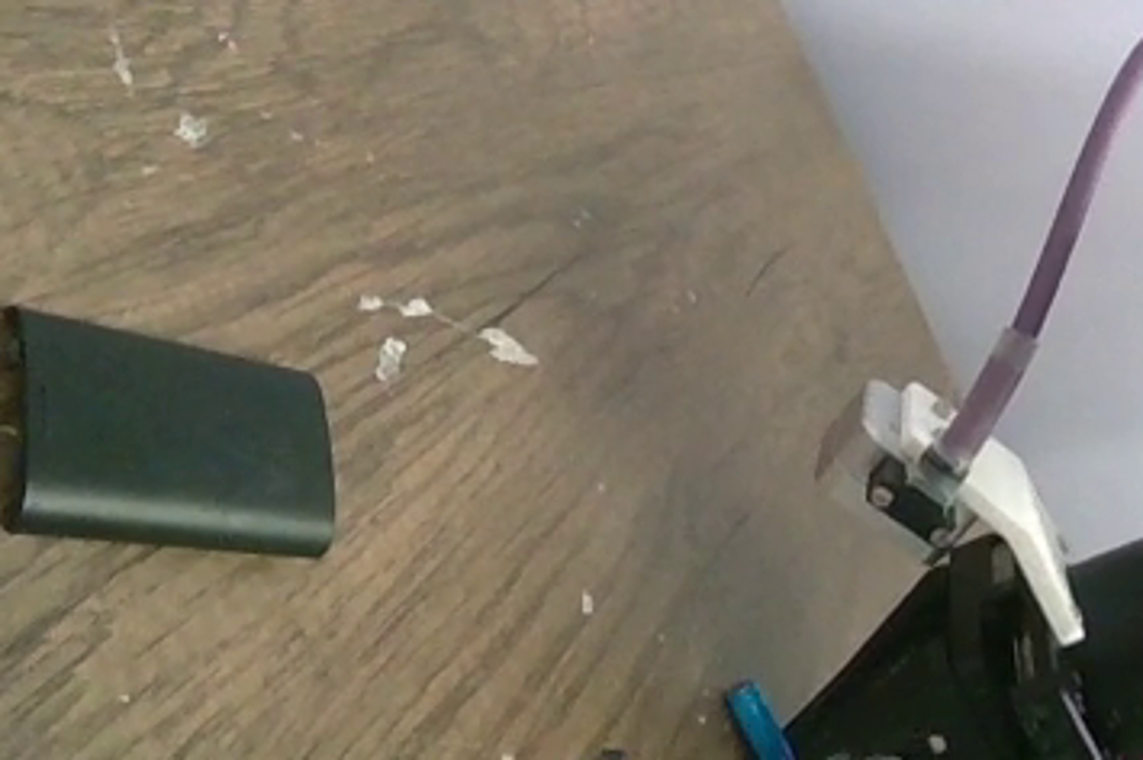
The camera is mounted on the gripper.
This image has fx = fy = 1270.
(1) Quick check: width of the small black cover in cm? Return JSON.
Solution: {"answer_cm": 3.7}
(2) What's the distance to the small black cover from the camera position in cm? Return JSON.
Solution: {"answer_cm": 22.0}
(3) what depth is the blue battery at
(in cm) Return JSON.
Solution: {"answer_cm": 38.0}
